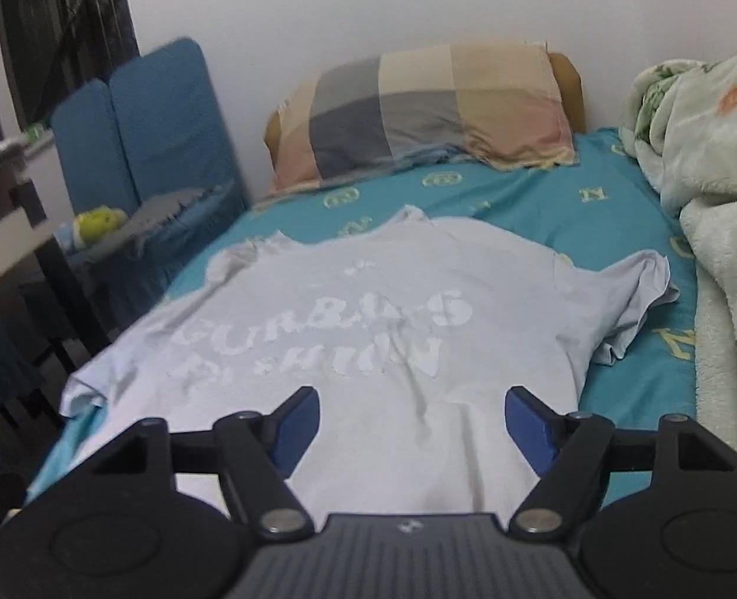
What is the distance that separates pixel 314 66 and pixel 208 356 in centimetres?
96.3

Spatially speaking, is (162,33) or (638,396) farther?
(162,33)

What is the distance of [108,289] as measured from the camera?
1037 millimetres

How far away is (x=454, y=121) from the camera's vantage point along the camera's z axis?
2.751ft

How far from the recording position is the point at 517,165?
30.09 inches

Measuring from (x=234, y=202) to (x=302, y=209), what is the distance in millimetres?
498

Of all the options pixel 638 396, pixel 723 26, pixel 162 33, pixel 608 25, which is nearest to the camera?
pixel 638 396

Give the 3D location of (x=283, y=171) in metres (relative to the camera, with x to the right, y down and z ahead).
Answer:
(-0.200, -0.292, 0.962)

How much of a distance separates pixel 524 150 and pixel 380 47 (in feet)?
1.721

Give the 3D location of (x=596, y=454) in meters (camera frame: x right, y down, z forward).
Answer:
(0.044, 0.031, 0.073)

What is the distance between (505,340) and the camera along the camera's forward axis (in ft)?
1.085

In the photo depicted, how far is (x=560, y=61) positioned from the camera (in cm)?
85.6

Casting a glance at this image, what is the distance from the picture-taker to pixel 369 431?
28.5 cm

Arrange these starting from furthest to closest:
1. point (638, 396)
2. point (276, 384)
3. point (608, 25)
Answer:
point (608, 25)
point (276, 384)
point (638, 396)

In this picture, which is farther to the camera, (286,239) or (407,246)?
(286,239)

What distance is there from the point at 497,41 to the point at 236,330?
2.916 ft

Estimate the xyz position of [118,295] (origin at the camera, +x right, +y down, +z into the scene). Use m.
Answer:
(-0.689, -0.009, 1.056)

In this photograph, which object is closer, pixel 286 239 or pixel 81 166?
pixel 286 239

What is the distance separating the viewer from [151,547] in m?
0.047

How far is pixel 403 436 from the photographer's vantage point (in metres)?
0.269

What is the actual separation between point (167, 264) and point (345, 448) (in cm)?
92.0

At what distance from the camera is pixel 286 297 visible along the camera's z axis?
50.2 cm
